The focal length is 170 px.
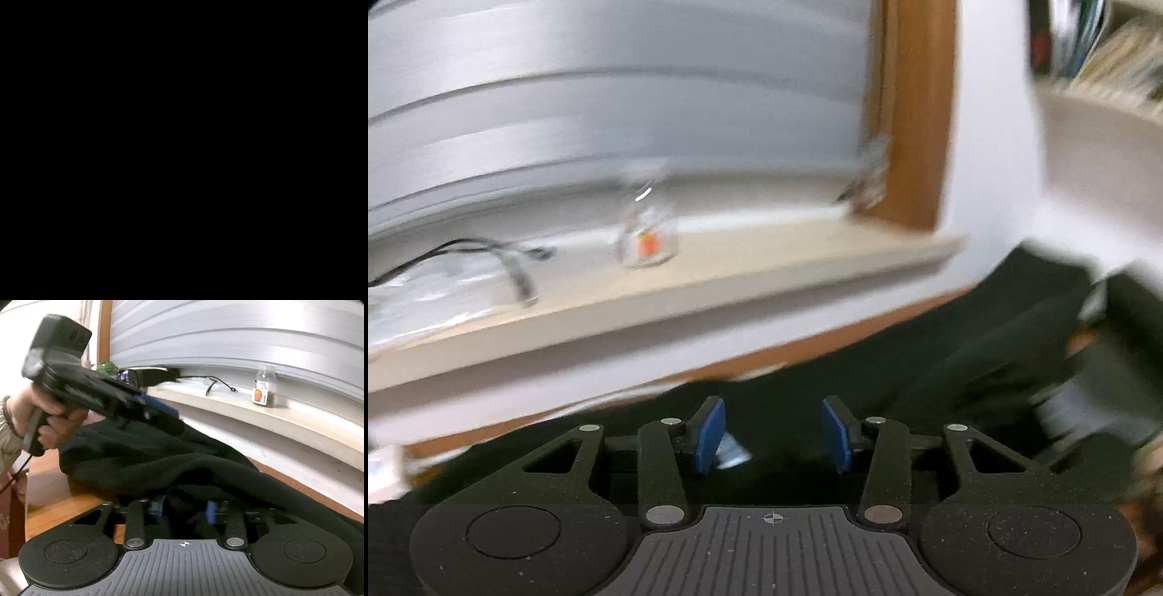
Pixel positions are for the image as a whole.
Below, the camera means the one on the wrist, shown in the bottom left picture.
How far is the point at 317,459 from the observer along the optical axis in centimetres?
25.0

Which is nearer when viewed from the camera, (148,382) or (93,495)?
(93,495)

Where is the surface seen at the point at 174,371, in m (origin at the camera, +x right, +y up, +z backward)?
(-0.037, 0.274, -0.539)

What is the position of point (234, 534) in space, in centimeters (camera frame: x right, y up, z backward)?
(2.0, -3.4, -6.2)

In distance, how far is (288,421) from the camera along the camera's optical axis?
241mm

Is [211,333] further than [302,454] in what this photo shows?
Yes

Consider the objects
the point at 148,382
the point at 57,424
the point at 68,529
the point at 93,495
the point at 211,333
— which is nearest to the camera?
the point at 68,529

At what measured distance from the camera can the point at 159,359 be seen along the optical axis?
1.859ft

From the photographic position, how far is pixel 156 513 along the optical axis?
0.288ft

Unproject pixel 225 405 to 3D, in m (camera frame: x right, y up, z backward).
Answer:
(0.079, 0.091, -0.322)

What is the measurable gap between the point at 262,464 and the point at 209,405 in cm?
17.0

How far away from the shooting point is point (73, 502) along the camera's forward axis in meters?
0.212

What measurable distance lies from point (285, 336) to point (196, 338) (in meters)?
0.265

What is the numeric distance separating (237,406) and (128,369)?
0.403m

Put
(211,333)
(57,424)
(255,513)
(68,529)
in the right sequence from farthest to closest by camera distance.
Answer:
(211,333) → (57,424) → (255,513) → (68,529)

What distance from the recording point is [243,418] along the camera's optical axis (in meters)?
0.304

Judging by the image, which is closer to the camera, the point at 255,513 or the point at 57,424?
the point at 255,513

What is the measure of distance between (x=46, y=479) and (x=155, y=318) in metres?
0.655

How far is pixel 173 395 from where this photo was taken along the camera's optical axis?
1.383 ft

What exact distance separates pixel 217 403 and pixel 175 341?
32.4cm

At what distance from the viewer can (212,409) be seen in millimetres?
349

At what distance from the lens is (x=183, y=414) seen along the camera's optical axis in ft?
1.568
